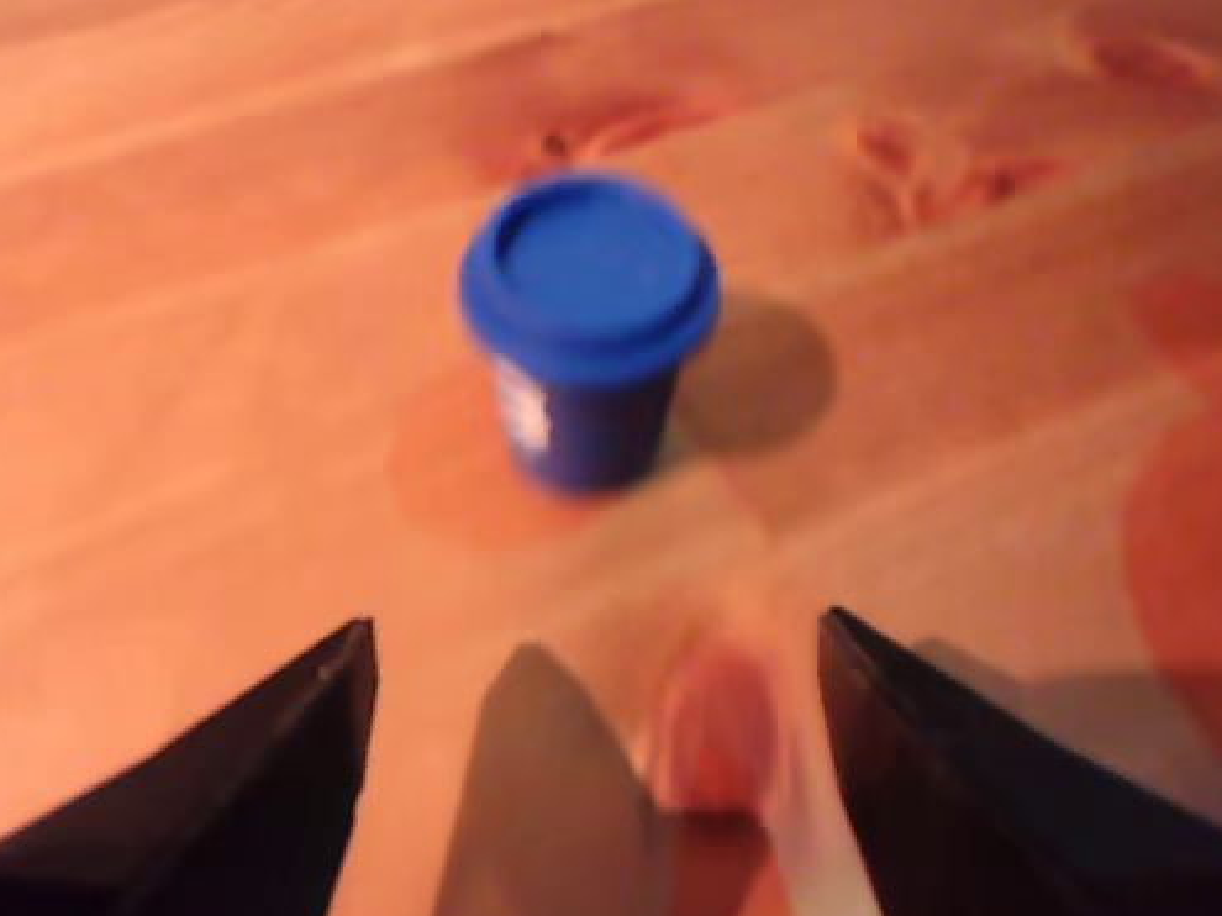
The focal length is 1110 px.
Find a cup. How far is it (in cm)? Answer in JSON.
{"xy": [586, 282], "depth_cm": 15.0}
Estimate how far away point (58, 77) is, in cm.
25.0
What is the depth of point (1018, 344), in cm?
19.7
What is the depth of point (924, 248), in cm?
21.3
